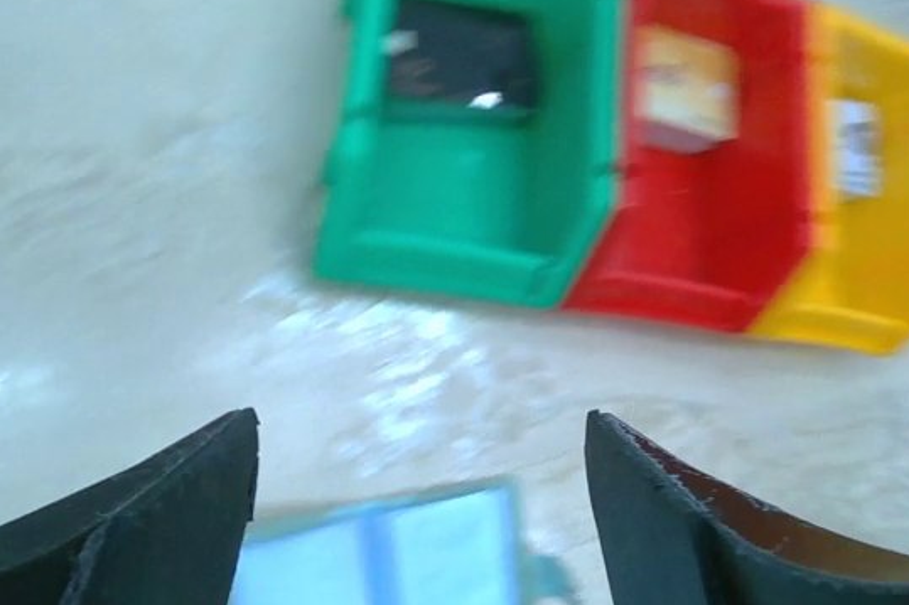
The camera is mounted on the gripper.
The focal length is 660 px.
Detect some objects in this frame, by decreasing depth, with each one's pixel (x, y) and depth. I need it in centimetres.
small white object: [857, 132]; 41.7 cm
beige box: [688, 93]; 36.8 cm

